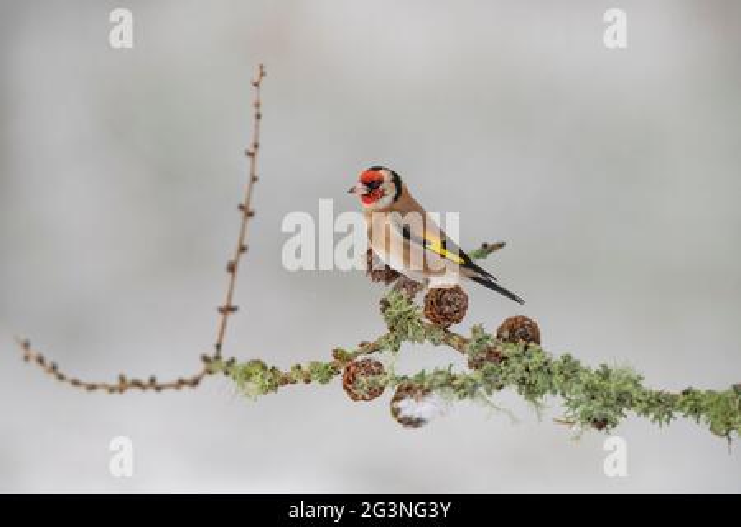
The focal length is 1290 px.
How wide is the small larch cone near (415, 405), so I know how far to open the claw? I need it in centimetres. Round it. Reply in plain English. The true width of the small larch cone near (415, 405) is 3 centimeters.
Depth estimate for the bird, please. I need it in centimetres. Round it. Reply in plain English. From where the picture was taken, the bird is about 78 centimeters away.
Tell me how far into the scene the small larch cone near (415, 405) sits, measured from the camera. I need it in centimetres. Round it. Reply in plain English. The camera is separated from the small larch cone near (415, 405) by 65 centimeters.
